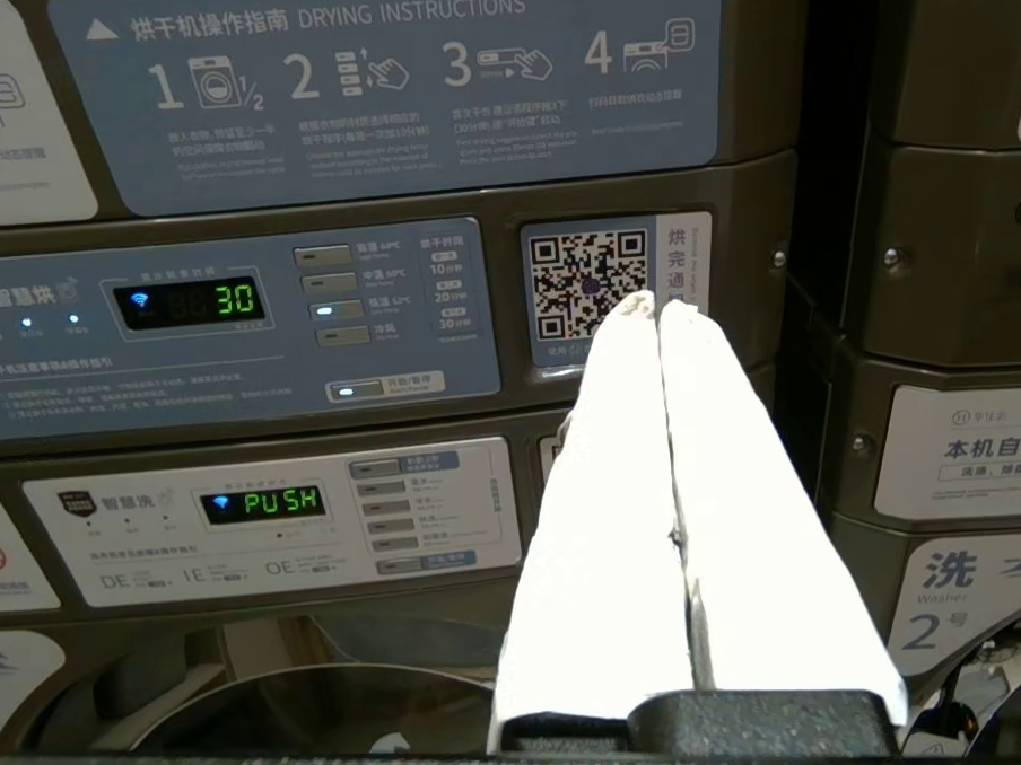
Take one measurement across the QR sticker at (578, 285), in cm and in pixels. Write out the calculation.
Real span ≈ 6.2 cm
Edges: (533, 288), (647, 281)
Span in pixels = √((647 - 533)² + (288 - 281)²) = 114 px
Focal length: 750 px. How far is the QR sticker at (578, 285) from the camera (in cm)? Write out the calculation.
Distance = focal length × real span / span in pixels = 750 × 6.2 / 114 = 40.8 cm
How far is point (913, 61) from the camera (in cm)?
37.6
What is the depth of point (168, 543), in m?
0.462
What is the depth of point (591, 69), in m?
0.344
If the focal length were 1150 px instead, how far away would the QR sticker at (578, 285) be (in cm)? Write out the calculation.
Distance = focal length × real span / span in pixels = 1150 × 6.2 / 114 = 62.5 cm
